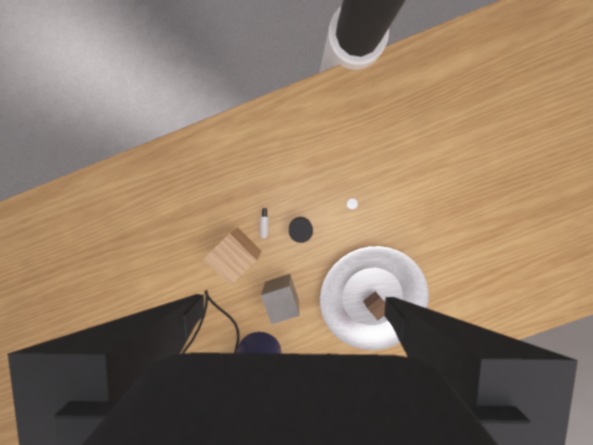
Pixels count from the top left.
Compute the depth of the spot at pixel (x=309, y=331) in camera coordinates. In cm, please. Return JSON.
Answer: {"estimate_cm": 48}
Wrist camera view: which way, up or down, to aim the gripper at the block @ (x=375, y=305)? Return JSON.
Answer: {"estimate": "down"}
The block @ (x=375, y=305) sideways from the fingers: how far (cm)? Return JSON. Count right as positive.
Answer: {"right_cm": 13}
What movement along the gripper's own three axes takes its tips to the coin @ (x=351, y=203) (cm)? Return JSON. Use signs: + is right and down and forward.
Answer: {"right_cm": 9, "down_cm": -4, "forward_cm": 30}
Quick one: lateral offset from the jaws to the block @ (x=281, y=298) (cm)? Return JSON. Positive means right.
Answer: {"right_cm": -2}
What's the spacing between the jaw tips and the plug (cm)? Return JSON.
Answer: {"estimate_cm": 29}
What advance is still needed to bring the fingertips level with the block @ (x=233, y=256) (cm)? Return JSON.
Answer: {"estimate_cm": 24}
